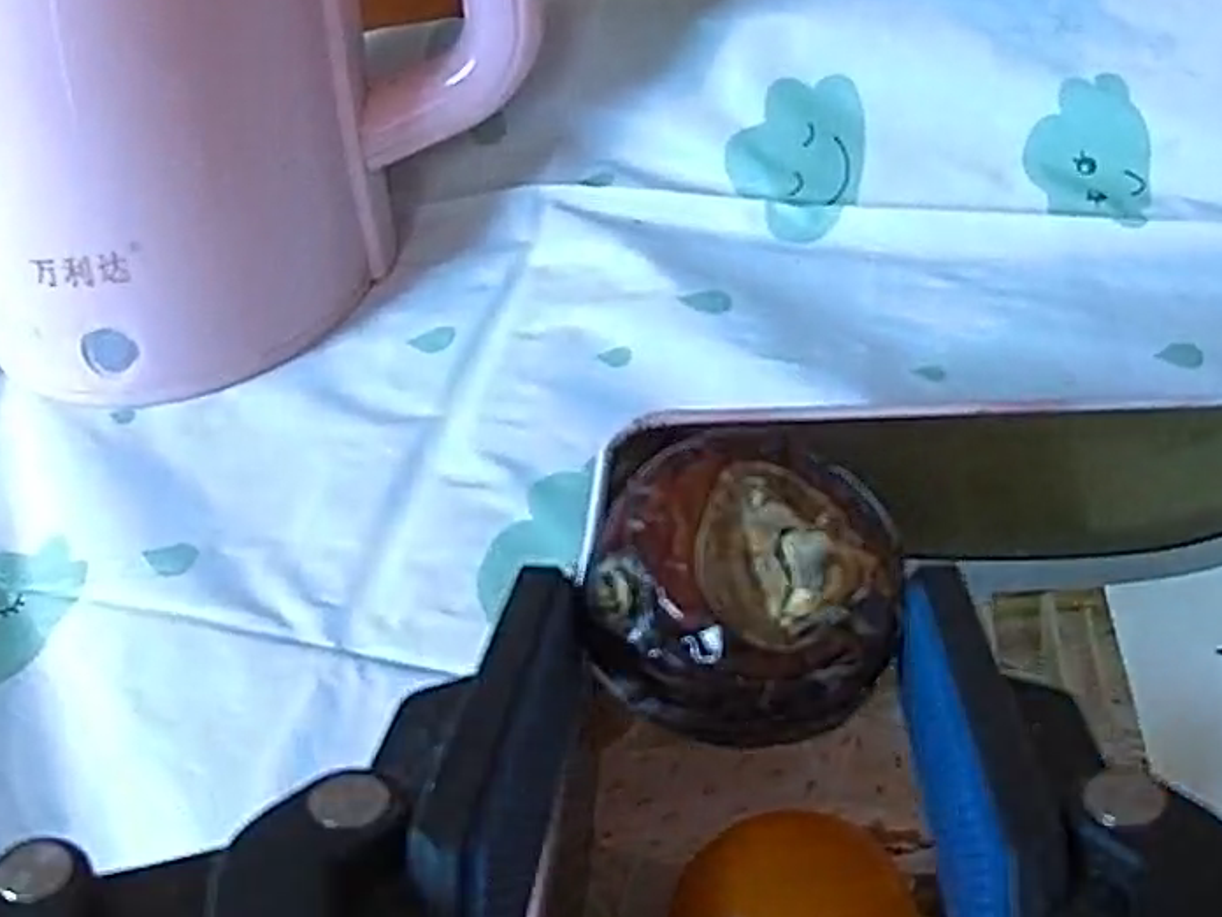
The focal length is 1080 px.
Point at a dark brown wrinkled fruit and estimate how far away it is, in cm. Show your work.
Pixel: (743, 585)
Edges: (585, 588), (901, 588)
Span in pixels = 901 - 585 = 316 px
True span: about 3.4 cm
Depth = focal length * true span / span in pixels = 1080 * 3.4 / 316 = 11.6 cm
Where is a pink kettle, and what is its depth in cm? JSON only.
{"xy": [167, 134], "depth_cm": 24.6}
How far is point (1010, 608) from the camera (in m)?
0.207
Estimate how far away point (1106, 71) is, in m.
0.340
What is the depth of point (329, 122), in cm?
28.3
